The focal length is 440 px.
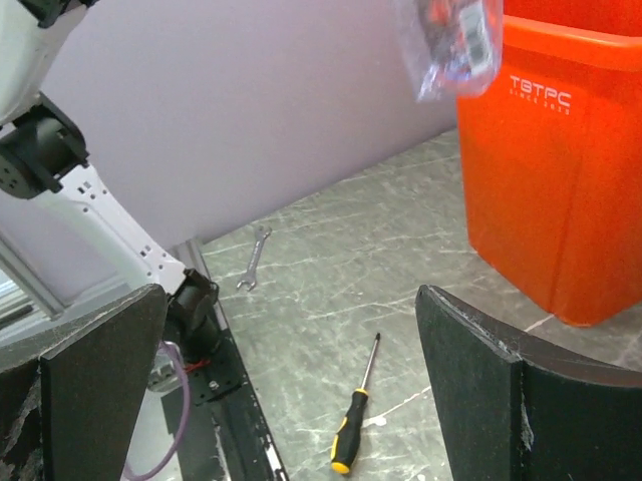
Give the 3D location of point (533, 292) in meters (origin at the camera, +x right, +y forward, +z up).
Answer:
(0.294, 0.611, -0.072)

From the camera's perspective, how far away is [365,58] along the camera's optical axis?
0.858 m

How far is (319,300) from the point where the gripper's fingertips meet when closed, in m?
0.567

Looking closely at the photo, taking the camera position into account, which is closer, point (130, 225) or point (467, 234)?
point (130, 225)

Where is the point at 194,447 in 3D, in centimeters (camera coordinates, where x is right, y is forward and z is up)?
(-16.6, 56.1, -27.0)

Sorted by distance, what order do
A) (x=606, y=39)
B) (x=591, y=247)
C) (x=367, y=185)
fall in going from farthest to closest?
(x=367, y=185)
(x=591, y=247)
(x=606, y=39)

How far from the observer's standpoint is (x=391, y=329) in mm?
637

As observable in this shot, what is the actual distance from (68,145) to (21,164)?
53 mm

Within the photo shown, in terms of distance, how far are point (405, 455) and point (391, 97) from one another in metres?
0.700

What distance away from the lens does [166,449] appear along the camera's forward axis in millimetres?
570

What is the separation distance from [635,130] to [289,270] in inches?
21.22

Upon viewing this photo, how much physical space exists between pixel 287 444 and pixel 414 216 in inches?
17.95

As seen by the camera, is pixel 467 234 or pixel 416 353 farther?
pixel 467 234

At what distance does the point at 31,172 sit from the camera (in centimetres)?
44.8

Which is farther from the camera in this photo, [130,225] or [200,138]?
[200,138]

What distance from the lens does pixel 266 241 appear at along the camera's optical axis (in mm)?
858

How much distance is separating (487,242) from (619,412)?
0.652 metres

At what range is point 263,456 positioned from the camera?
0.535 m

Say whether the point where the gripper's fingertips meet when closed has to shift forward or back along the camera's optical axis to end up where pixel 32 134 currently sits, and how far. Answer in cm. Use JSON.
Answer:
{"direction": "forward", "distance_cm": 29.3}

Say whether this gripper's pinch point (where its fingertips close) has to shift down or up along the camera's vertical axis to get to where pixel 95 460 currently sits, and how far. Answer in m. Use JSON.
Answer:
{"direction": "down", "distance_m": 0.034}

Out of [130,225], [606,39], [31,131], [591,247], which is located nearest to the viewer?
[606,39]

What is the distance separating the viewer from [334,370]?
0.607 metres

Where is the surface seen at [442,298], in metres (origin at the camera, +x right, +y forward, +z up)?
(0.035, 0.125, -0.016)

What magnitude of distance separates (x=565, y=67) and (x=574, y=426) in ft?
1.362

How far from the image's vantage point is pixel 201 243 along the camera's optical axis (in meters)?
0.906

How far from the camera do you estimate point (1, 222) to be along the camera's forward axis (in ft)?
2.354

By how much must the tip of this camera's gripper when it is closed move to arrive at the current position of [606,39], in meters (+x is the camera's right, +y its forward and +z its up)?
(0.226, 0.183, 0.170)
